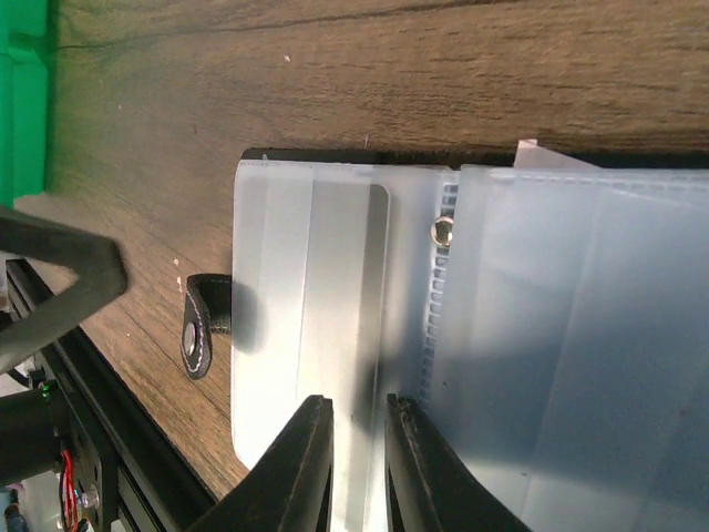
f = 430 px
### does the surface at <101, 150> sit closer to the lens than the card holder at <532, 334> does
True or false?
false

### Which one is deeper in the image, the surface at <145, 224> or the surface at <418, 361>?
the surface at <145, 224>

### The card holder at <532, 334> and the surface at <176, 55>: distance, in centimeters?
approx. 17 centimetres

